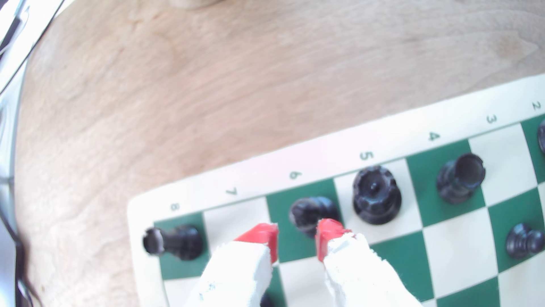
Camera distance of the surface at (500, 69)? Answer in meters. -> 0.160 m
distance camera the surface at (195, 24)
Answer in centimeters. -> 22.4 cm
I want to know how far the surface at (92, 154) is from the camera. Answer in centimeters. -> 22.7 cm
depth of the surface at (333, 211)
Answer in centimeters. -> 16.1 cm
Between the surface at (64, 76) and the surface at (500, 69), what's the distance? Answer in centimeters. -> 35.6 cm
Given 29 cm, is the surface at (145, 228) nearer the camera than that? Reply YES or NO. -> YES
